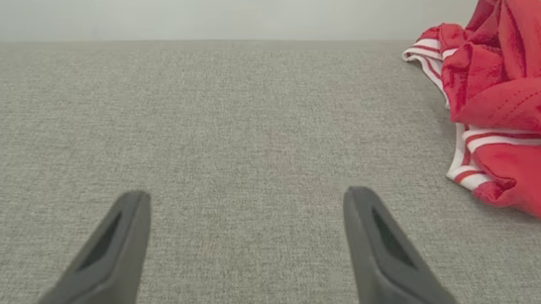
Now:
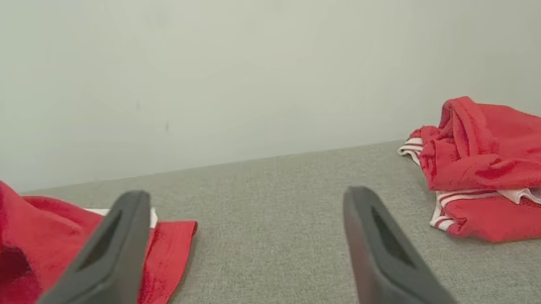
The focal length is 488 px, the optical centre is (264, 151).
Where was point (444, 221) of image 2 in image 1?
[471, 175]
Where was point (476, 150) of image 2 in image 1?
[536, 69]
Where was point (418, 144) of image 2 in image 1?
[433, 48]
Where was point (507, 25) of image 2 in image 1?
out of view
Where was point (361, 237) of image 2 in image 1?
on the gripper
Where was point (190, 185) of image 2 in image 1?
[100, 64]
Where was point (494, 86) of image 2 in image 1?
out of view
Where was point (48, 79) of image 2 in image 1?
out of view
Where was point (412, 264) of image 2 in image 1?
on the gripper
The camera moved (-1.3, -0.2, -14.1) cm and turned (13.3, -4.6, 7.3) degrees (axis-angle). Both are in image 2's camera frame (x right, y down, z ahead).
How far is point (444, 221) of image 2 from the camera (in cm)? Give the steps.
Same point in image 1: (471, 175)
Lens distortion: small
With the camera's turn undone = (471, 175) rotated by (-13.3, 4.6, -7.3) degrees = (536, 263)
Disparity in x = 536 − 444 = 92 px
Pixels from centre = 536 − 264 = 272 px
Depth = (focal length × move right − pixels from centre × move ahead) ÷ disparity = (488 × (-1.3) − 272 × (-14.1)) ÷ 92 = (-634.4 − (-3835.2)) ÷ 92 = 3200.8 ÷ 92 = 34.8 cm
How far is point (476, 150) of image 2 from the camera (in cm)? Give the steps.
Same point in image 1: (536, 69)
Lens distortion: small
With the camera's turn undone = (536, 69) rotated by (-13.3, 4.6, -7.3) degrees = (578, 144)
Disparity in x = 578 − 476 = 102 px
Pixels from centre = 578 − 264 = 314 px
Depth = (focal length × move right − pixels from centre × move ahead) ÷ disparity = (488 × (-1.3) − 314 × (-14.1)) ÷ 102 = (-634.4 − (-4427.4)) ÷ 102 = 3793 ÷ 102 = 37.2 cm
